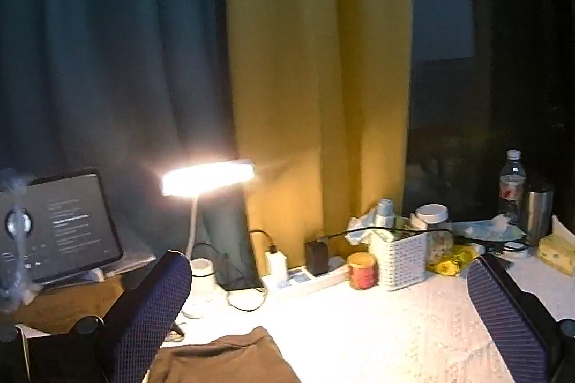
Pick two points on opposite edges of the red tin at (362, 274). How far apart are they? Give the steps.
True span ≈ 8.0 cm
Edges: (360, 251), (364, 290)
Span in pixels = √((364 − 360)² + (290 − 251)²) = 39 px
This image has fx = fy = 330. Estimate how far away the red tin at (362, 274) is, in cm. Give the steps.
Depth = focal length × true span / span in pixels = 330 × 8.0 / 39 = 67.7 cm
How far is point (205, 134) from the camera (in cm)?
52.2
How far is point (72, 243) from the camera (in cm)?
39.6
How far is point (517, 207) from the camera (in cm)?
73.2
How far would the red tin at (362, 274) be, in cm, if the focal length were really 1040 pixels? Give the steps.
Depth = focal length × true span / span in pixels = 1040 × 8.0 / 39 = 213.3 cm
